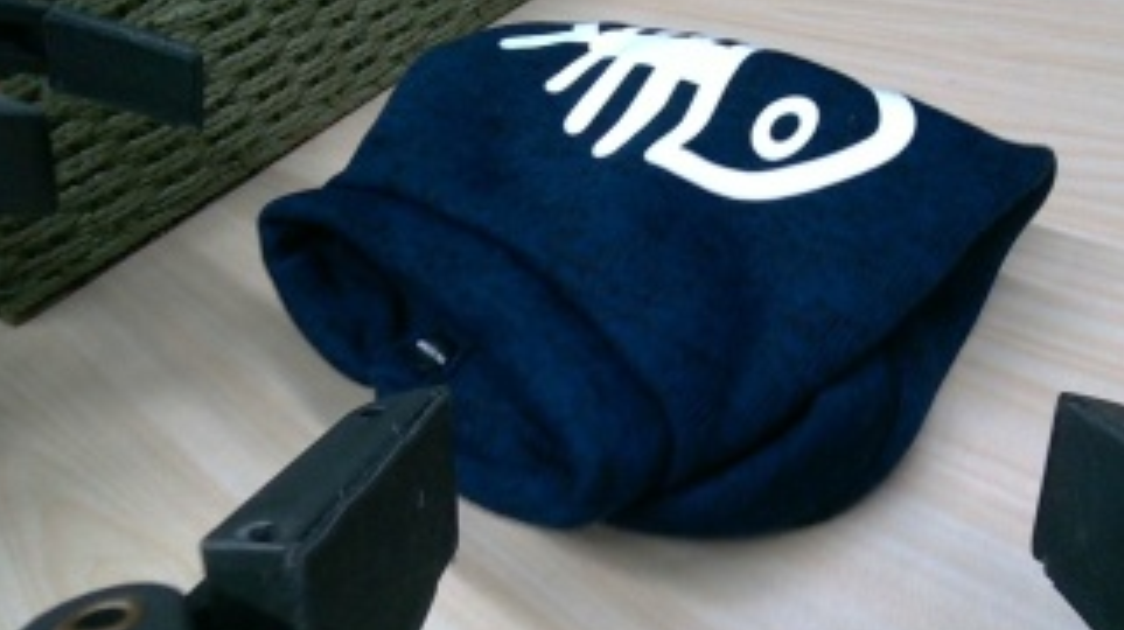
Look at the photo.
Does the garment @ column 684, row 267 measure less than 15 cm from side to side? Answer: Nope.
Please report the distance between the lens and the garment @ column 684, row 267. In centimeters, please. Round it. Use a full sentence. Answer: The z-distance from the camera to the garment @ column 684, row 267 is 19 cm.
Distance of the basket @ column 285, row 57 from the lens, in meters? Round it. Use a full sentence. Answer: The camera sees the basket @ column 285, row 57 at a depth of 0.34 m.
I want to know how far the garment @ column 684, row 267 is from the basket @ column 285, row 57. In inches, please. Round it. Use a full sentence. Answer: The 3D distance between the garment @ column 684, row 267 and the basket @ column 285, row 57 comes to 10 in.
